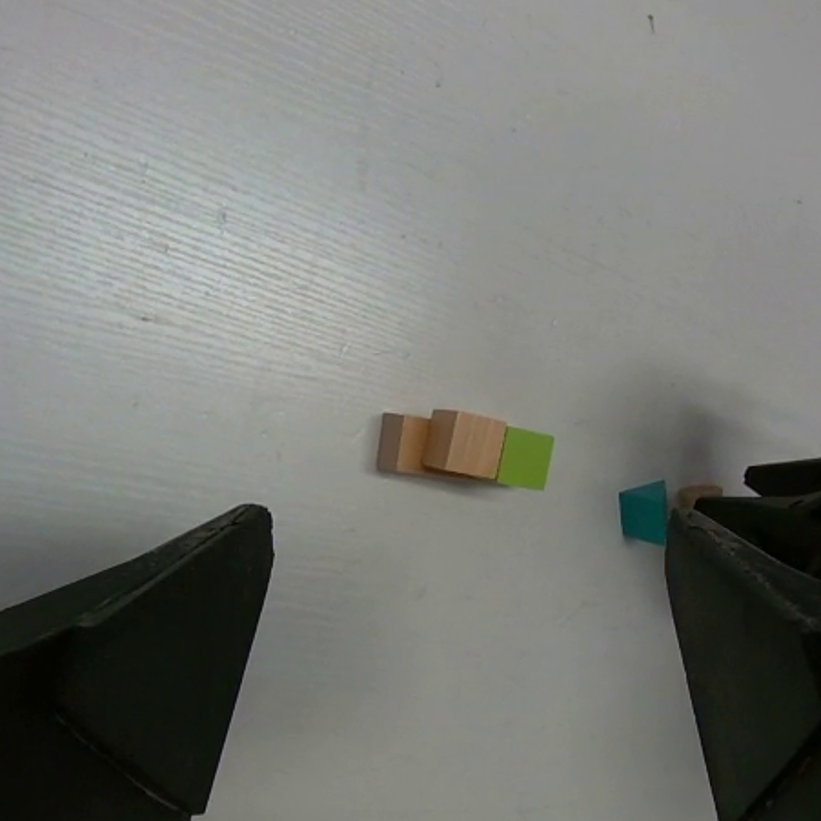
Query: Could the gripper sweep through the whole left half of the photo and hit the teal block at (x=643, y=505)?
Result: no
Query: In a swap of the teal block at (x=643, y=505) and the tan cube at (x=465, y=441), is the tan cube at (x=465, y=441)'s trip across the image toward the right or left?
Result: right
